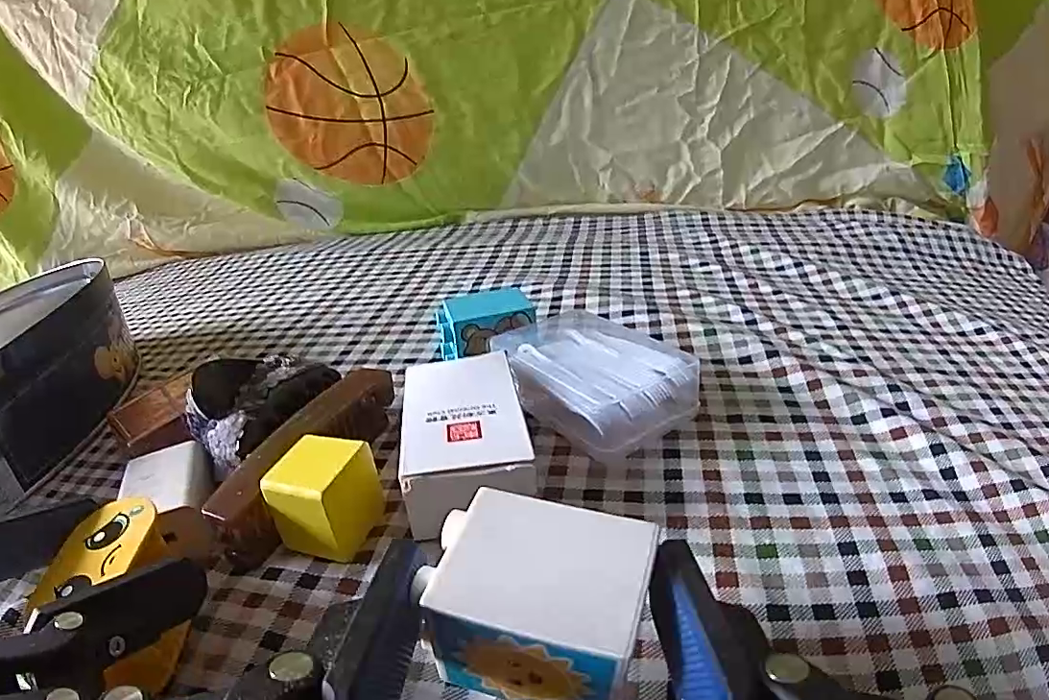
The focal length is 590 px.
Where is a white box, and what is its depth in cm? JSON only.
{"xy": [466, 439], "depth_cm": 18.1}
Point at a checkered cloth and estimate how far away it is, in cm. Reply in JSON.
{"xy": [924, 470], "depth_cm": 18.5}
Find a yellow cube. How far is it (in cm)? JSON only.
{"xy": [322, 492], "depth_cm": 15.9}
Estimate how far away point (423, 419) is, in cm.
19.2
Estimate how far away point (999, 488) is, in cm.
16.5
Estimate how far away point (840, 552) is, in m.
0.157
